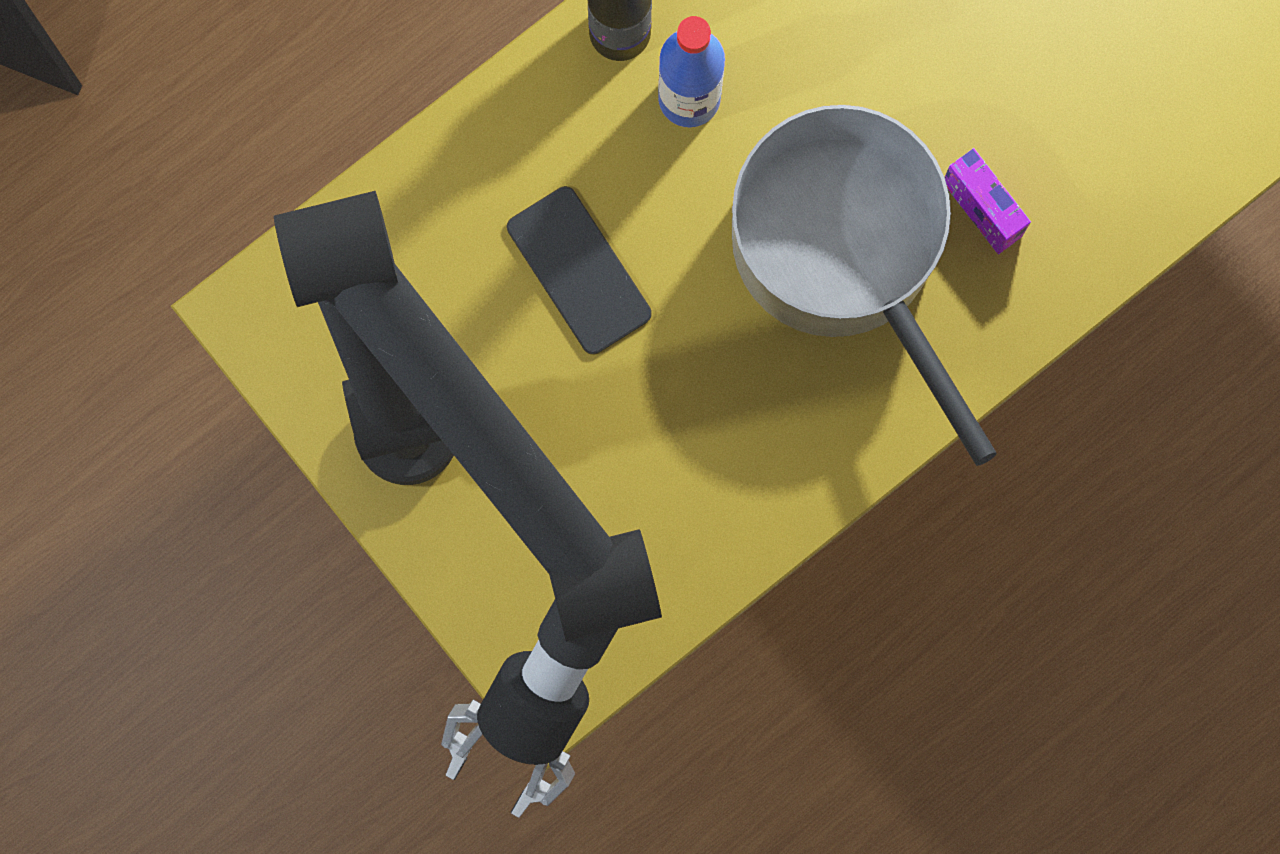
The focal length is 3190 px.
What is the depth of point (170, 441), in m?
3.930
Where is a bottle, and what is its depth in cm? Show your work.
Pixel: (691, 74)
Edges: (659, 70), (723, 72)
Size in pixels = sqrt((723 - 659)^2 + (72 - 70)^2) = 64 px
Real size: about 5.8 cm
Depth = focal length * real size / size in pixels = 3190 * 5.8 / 64 = 289.1 cm
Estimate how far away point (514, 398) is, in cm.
302.0
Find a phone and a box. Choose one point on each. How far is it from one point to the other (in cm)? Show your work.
Phone: at (579, 270), depth: about 302.9 cm
Box: at (986, 201), depth: about 297.8 cm
Difference in the image plane: about 38.6 cm
Depth difference = 302.9 - 297.8 = 5.1 cm
Distance = sqrt(difference in the image plane^2 + depth difference^2) = sqrt(38.6^2 + 5.1^2) = 38.9 cm
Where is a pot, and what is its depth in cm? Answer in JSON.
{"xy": [848, 235], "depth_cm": 303.9}
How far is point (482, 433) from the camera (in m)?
2.498
